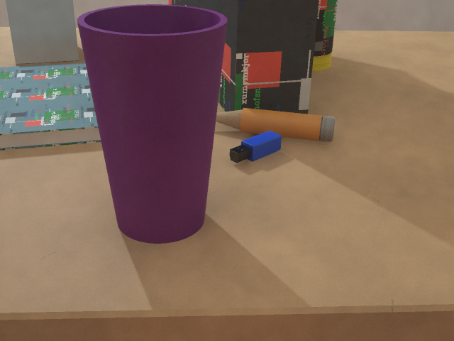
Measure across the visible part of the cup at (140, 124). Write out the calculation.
Real size ≈ 11.6 cm
Endpoints: (128, 237), (154, 4)
Apparent size = √((154 - 128)² + (237 - 4)²) = 234 px
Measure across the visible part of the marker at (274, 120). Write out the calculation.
Real size ≈ 1.5 cm
Endpoints: (274, 131), (276, 110)
Apparent size = √((276 - 274)² + (131 - 110)²) = 21 px
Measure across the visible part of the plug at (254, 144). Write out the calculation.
Real size ≈ 1.5 cm
Endpoints: (251, 137), (259, 157)
Apparent size = √((259 - 251)² + (157 - 137)²) = 22 px
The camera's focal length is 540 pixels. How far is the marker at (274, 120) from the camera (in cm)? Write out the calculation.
Distance = focal length × real size / apparent size = 540 × 1.5 / 21 = 38.6 cm
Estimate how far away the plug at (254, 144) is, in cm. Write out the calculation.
Distance = focal length × real size / apparent size = 540 × 1.5 / 22 = 36.8 cm
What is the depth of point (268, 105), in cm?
40.8
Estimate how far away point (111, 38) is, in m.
0.215
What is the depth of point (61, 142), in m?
0.369
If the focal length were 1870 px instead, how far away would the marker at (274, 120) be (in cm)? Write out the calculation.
Distance = focal length × real size / apparent size = 1870 × 1.5 / 21 = 133.6 cm
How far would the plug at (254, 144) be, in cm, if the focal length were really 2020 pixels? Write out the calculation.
Distance = focal length × real size / apparent size = 2020 × 1.5 / 22 = 137.7 cm
